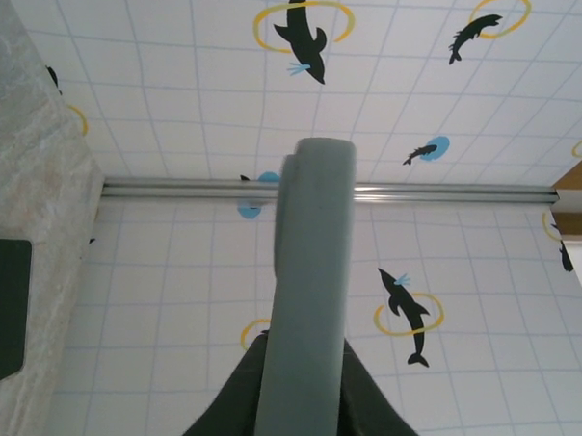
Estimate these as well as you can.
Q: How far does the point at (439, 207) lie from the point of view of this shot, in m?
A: Roughly 0.812 metres
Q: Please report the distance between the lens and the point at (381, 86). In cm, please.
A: Roughly 57.4 centimetres
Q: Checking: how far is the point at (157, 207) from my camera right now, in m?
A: Roughly 0.743 metres
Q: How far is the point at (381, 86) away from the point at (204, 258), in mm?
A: Roughly 424 millimetres
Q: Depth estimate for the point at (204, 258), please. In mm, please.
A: Roughly 701 millimetres
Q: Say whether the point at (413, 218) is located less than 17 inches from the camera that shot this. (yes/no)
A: No
